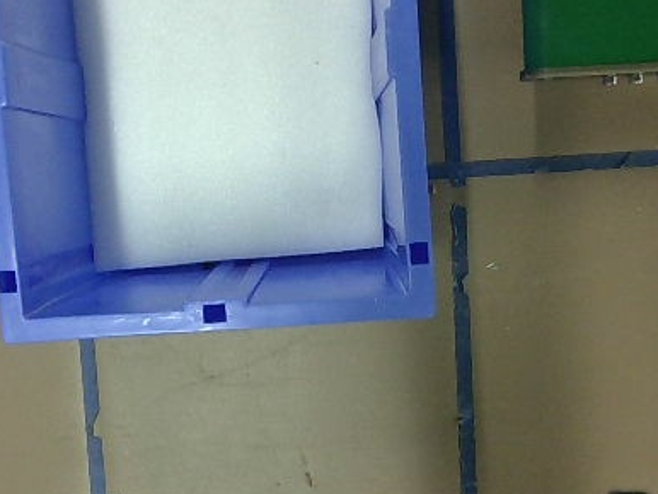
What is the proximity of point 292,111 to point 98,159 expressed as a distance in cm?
11.4

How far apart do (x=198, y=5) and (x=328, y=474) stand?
29.8cm

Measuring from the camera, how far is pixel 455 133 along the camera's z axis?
0.48 m

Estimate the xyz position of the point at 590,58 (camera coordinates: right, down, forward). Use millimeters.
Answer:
(133, -96, 404)

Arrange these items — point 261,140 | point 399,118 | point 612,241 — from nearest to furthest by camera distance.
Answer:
point 399,118
point 261,140
point 612,241

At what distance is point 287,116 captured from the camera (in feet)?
1.46

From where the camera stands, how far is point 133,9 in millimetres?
438

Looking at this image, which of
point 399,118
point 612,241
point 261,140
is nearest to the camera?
point 399,118

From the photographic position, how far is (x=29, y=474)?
509mm

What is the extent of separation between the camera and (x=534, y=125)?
18.84 inches

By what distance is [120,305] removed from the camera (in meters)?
0.38

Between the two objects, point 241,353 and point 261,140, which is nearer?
point 261,140

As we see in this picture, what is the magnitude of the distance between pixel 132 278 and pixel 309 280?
0.358 feet

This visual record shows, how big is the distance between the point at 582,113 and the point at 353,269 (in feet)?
0.57

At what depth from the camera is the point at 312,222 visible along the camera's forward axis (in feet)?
1.48

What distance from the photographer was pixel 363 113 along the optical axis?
1.454 feet

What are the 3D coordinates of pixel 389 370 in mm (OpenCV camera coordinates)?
(38, 77, 497)

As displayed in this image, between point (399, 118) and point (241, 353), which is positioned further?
point (241, 353)

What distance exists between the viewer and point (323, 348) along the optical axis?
0.50m

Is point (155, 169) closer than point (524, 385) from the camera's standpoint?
Yes

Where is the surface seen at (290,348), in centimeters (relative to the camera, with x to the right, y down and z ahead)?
(-2.4, 6.4, 49.7)

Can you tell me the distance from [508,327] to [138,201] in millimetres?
237
